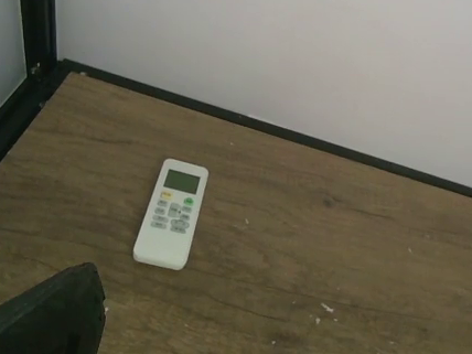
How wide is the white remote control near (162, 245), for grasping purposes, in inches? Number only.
2.1

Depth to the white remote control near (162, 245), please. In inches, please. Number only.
17.5

